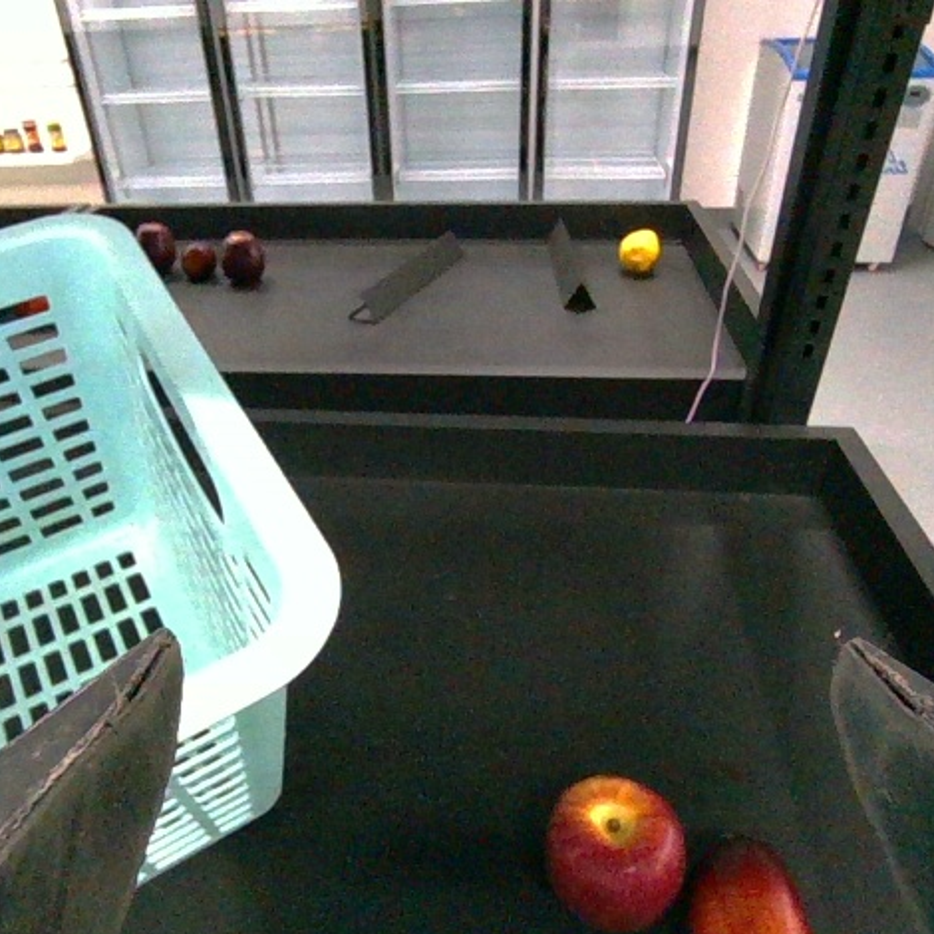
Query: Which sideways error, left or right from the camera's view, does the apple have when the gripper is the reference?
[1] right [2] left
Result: [1]
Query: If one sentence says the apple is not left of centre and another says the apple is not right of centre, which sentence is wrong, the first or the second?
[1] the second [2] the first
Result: [1]
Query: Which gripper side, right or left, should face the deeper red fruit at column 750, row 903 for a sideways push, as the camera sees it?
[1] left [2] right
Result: [2]
